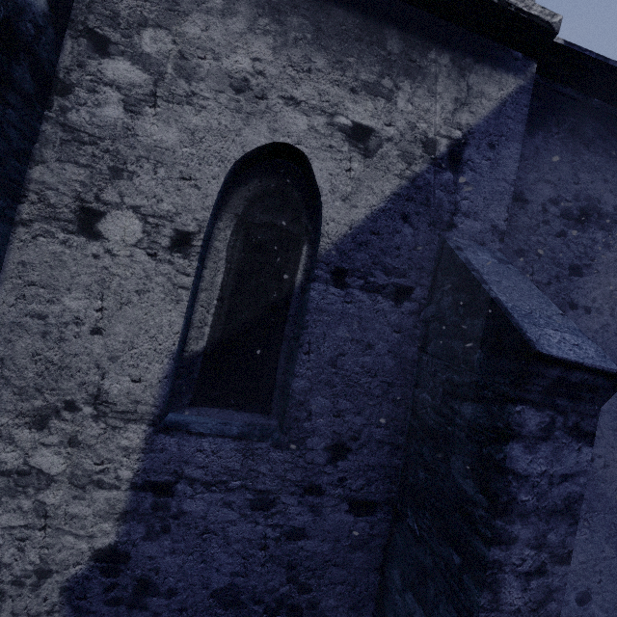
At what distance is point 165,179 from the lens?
2.65 metres

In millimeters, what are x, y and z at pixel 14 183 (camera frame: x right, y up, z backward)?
(-2266, 964, -2381)

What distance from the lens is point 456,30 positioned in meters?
3.18

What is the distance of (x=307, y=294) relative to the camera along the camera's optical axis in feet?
9.87

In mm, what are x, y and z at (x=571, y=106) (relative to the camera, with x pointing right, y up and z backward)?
(3273, 2516, -3844)

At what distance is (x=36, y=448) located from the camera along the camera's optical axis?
8.06 ft

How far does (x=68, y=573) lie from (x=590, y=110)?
7328 millimetres

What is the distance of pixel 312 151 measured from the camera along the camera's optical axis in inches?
114

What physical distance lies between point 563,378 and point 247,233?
276 centimetres

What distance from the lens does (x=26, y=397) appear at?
2.45 meters

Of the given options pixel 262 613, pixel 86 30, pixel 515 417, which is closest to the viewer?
pixel 515 417

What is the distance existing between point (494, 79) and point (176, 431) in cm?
468

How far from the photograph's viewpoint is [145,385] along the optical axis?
2607 millimetres

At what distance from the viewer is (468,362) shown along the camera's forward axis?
234 cm

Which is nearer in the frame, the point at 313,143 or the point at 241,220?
the point at 313,143

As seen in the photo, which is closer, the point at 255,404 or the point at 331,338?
the point at 331,338

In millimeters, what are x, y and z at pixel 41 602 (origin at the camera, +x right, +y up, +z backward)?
(-2121, -2336, -2455)

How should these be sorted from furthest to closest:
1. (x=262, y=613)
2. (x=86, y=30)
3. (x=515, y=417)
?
(x=262, y=613), (x=86, y=30), (x=515, y=417)

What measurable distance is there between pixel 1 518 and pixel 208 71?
159 inches

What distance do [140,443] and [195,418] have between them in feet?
1.62

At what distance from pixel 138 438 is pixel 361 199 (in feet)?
9.56

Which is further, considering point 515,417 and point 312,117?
point 312,117

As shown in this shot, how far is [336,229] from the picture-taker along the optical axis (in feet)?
9.60
